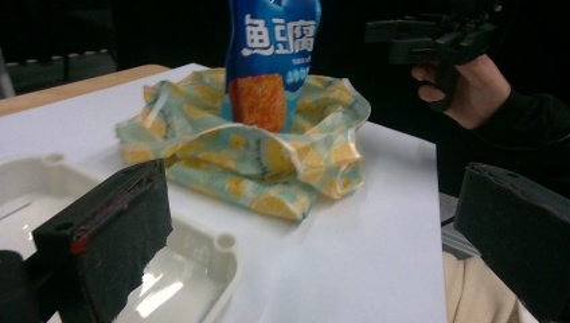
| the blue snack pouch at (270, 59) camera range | 0.31 metres |
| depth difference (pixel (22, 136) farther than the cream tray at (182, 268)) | 0.10 metres |
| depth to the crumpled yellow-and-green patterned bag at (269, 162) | 0.29 metres |
